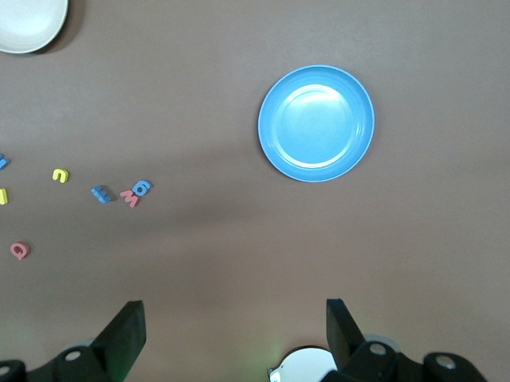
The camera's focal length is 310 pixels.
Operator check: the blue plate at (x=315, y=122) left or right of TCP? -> right
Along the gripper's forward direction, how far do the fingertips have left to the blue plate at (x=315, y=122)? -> about 39.8 cm
